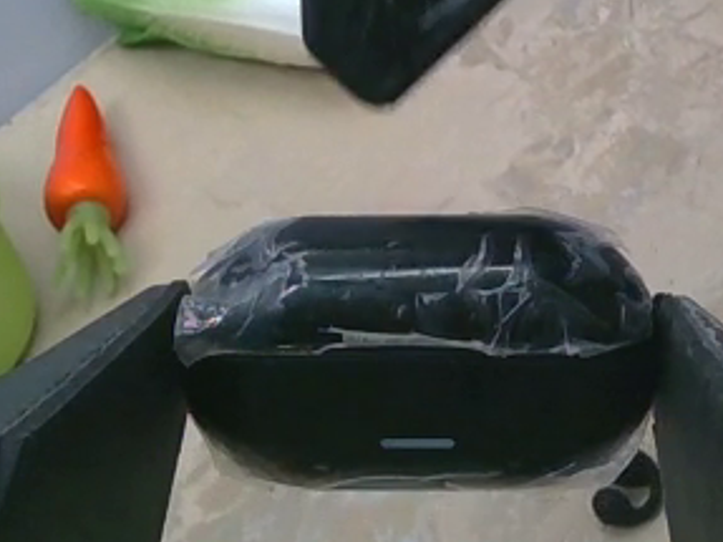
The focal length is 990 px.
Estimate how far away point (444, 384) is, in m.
0.126
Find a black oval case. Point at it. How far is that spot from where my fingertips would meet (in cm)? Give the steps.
Where the fingertips would meet: pixel (420, 326), depth ≈ 14.8 cm
Black oval case: pixel (414, 346), depth ≈ 12.5 cm
Ahead = object depth − fingertip depth = 12.5 − 14.8 = -2.3 cm
Right of the fingertips ≈ 0.1 cm
Down from the fingertips ≈ -0.1 cm
Total distance = √(ahead² + right² + down²) = √((-2.3)² + 0.1² + (-0.1)²) = 2.3 cm
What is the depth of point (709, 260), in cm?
39.9
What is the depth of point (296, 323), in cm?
12.6
